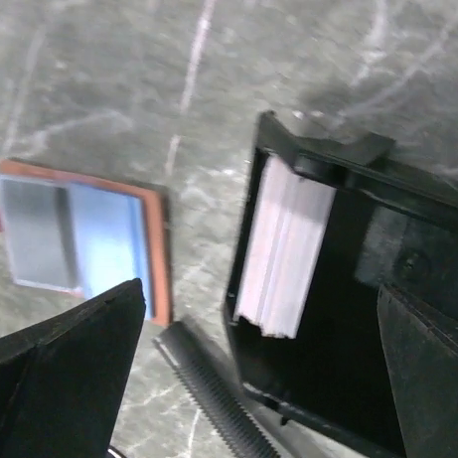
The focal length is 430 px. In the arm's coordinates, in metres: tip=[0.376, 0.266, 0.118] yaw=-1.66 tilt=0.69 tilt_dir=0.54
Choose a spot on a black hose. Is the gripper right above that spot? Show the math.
Black hose: pixel (178, 345)
Where the gripper would land: (309, 248)
Error right in the picture ≈ -0.113 m
Error up in the picture ≈ -0.104 m
Picture right, in the arm's axes = (cos(yaw), sin(yaw)) = (cos(-1.66), sin(-1.66)) = (-0.089, -0.996)
Picture up, in the arm's axes = (-sin(yaw), cos(yaw)) = (0.996, -0.089)
Move = error right × picture right + error up × picture up = -0.113 × (-0.089, -0.996) + (-0.104) × (0.996, -0.089) = (-0.094, 0.122) m
New position = tip + move = (0.376, 0.266) + (-0.094, 0.122) = (0.282, 0.388) m
Distance to move = √((-0.094)² + 0.122²) = 0.154 m
Lined up (within 0.02 m)? 0.154 ≥ 0.02, so no
